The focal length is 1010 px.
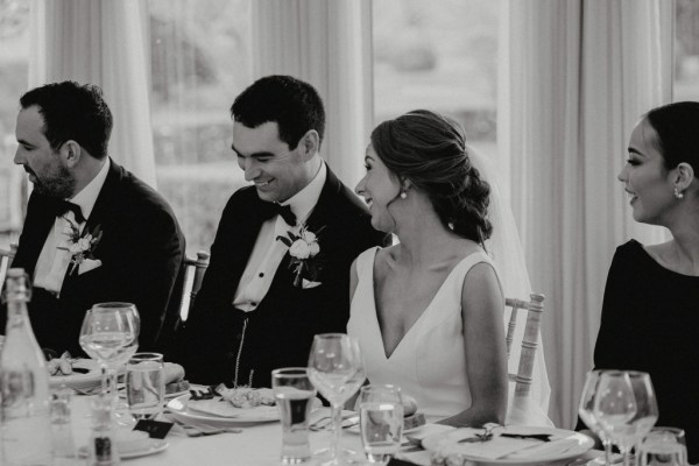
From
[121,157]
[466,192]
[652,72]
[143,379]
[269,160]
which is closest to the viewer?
[143,379]

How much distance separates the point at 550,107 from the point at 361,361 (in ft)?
8.28

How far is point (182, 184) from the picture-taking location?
5262 mm

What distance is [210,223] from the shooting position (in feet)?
17.1

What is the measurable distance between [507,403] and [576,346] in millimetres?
1583

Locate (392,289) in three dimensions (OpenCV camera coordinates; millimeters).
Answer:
(121, 161, 2877)

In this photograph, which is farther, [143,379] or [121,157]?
[121,157]

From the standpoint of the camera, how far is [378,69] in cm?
472

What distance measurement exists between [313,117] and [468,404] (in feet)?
3.89

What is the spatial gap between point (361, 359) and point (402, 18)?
9.91 ft

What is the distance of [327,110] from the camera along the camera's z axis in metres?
4.67

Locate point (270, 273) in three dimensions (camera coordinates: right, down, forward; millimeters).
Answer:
(-262, 134, 3365)

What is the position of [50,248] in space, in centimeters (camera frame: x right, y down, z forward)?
(-117, 6, 395)

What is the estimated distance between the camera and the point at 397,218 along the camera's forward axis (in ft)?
9.26

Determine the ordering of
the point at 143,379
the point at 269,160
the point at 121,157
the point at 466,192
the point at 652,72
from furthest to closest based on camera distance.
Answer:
the point at 121,157 > the point at 652,72 > the point at 269,160 > the point at 466,192 > the point at 143,379

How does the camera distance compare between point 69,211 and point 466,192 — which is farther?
point 69,211

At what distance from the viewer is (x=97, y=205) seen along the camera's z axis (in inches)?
148

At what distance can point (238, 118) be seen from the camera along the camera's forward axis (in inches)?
132

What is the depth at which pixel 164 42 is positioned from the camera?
5.25 meters

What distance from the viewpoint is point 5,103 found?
5707 millimetres

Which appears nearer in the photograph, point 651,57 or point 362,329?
point 362,329

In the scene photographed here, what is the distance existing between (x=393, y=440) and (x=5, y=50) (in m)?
4.62

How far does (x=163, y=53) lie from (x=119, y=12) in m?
0.31
